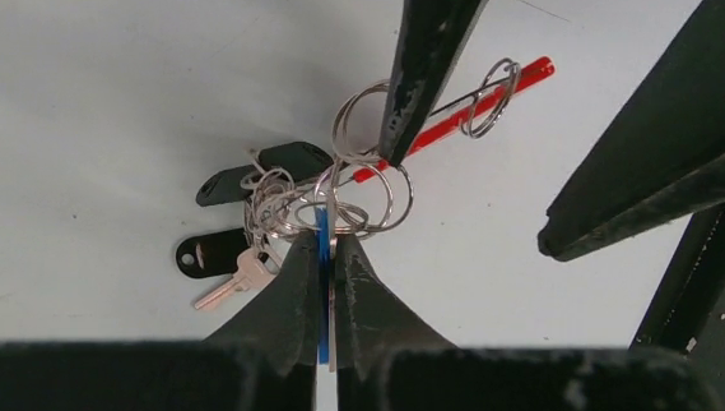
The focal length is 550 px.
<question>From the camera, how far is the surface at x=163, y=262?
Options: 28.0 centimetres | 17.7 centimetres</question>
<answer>28.0 centimetres</answer>
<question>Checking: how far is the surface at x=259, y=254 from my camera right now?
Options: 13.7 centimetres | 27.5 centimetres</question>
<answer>27.5 centimetres</answer>
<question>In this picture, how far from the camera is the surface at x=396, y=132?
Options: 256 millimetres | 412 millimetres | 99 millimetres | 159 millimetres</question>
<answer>99 millimetres</answer>
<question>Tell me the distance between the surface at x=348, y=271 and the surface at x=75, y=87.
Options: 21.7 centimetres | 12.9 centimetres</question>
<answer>21.7 centimetres</answer>
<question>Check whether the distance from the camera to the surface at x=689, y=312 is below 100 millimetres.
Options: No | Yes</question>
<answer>No</answer>
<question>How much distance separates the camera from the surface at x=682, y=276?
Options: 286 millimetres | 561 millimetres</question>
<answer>286 millimetres</answer>
